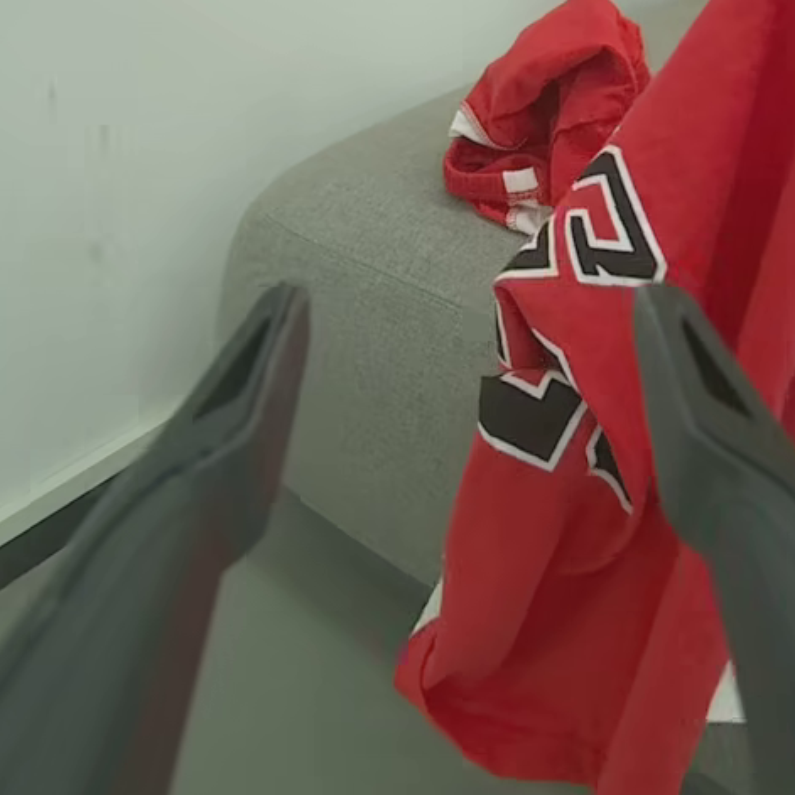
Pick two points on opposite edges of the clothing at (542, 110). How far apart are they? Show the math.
Physical size ≈ 14.5 cm
Opposite edges: (469, 204), (618, 14)
Apparent size = √((618 - 469)² + (204 - 14)²) = 241 px
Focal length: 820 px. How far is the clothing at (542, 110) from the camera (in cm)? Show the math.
Distance = focal length × physical size / apparent size = 820 × 14.5 / 241 = 49.3 cm
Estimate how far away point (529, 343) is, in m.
0.249
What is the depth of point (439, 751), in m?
0.570
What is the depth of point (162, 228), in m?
0.688
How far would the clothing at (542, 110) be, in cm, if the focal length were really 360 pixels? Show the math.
Distance = focal length × physical size / apparent size = 360 × 14.5 / 241 = 21.7 cm
